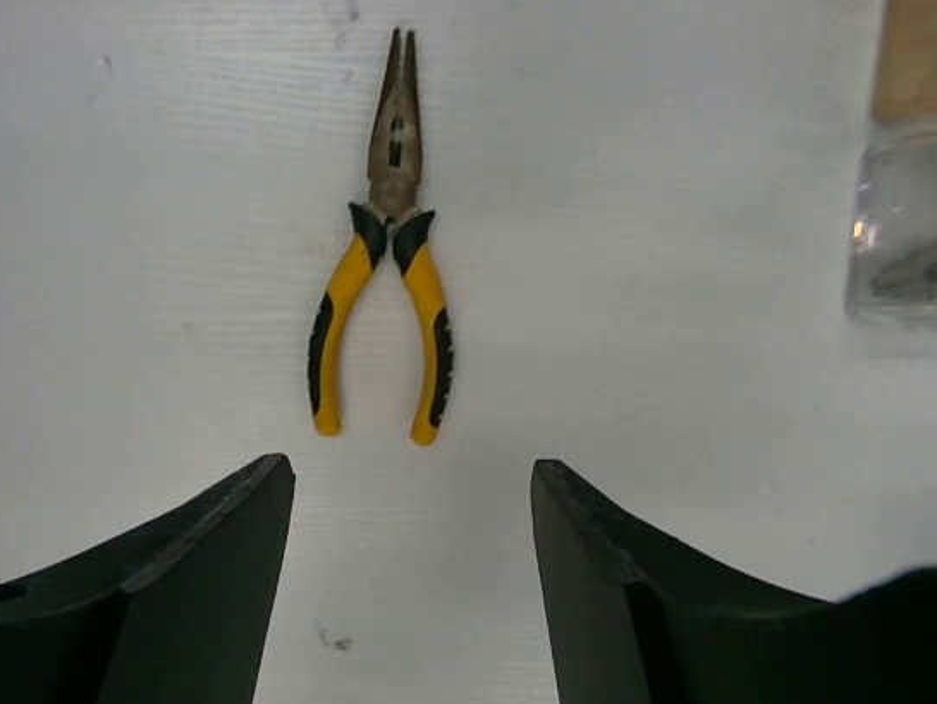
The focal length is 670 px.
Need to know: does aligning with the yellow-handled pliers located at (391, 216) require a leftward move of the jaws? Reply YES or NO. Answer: YES
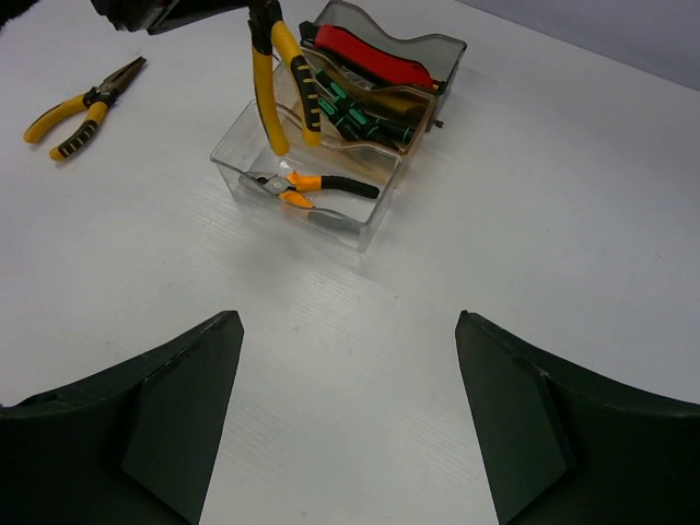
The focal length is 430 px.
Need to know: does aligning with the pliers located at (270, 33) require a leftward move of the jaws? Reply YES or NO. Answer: YES
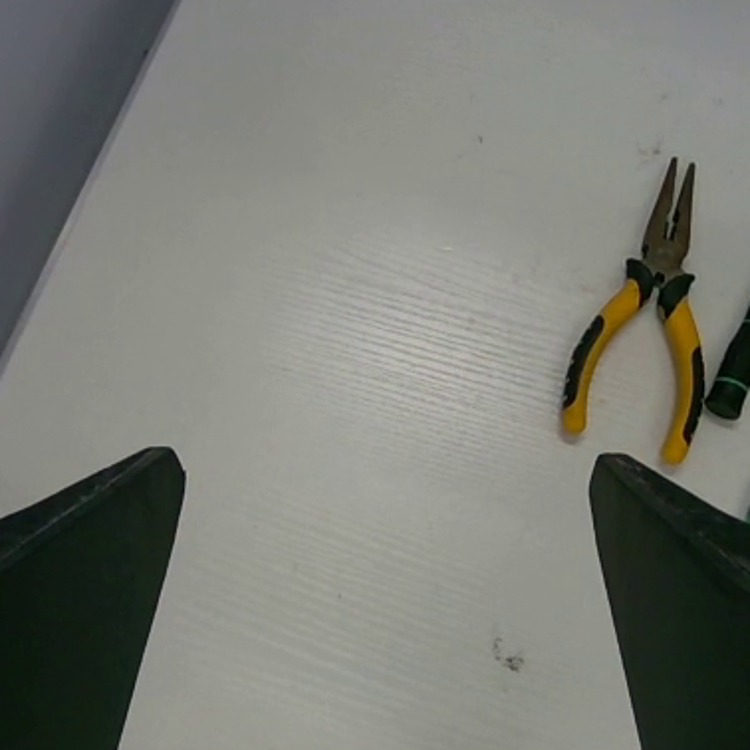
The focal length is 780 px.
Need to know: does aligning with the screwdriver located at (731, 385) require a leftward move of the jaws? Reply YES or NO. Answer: NO
